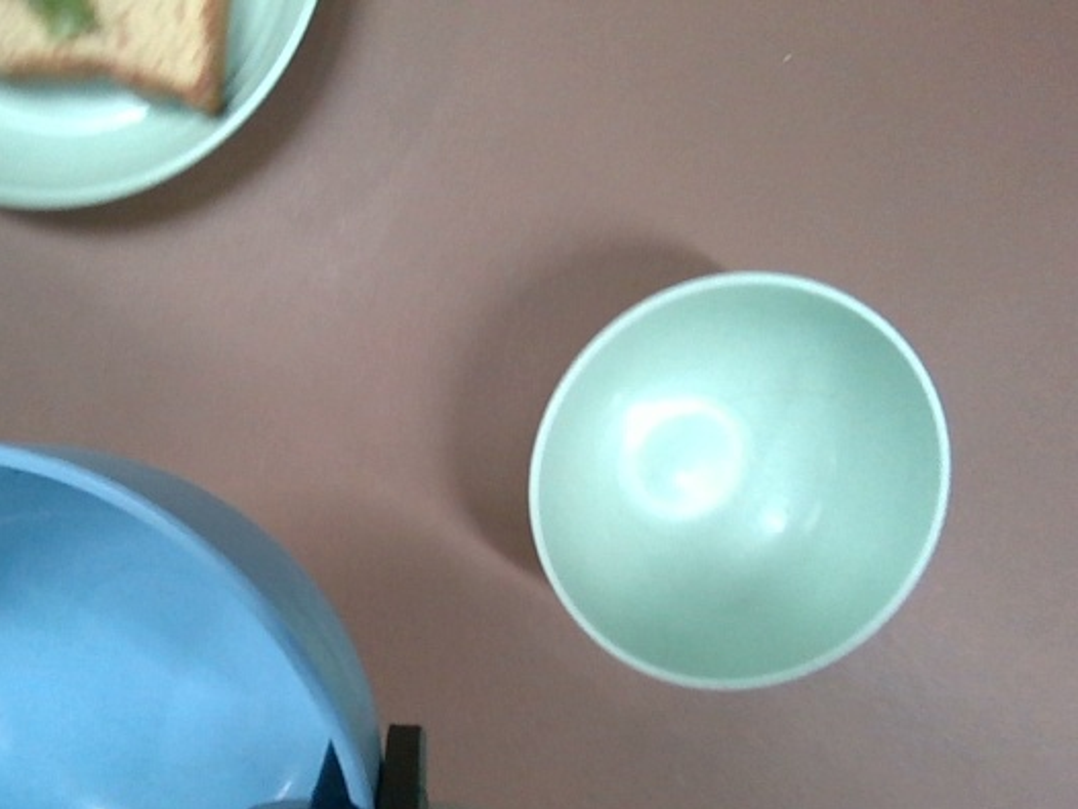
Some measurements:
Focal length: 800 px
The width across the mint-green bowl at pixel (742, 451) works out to 134 millimeters.
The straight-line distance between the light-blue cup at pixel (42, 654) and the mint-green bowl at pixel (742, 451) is 247 millimeters.
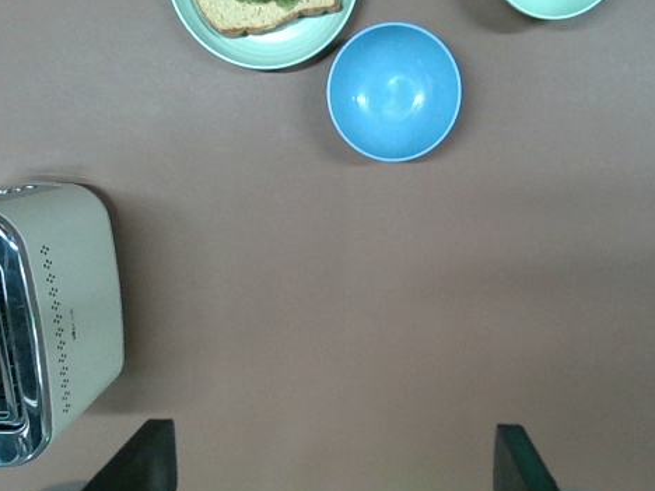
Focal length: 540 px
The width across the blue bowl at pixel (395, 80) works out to 135 millimeters.
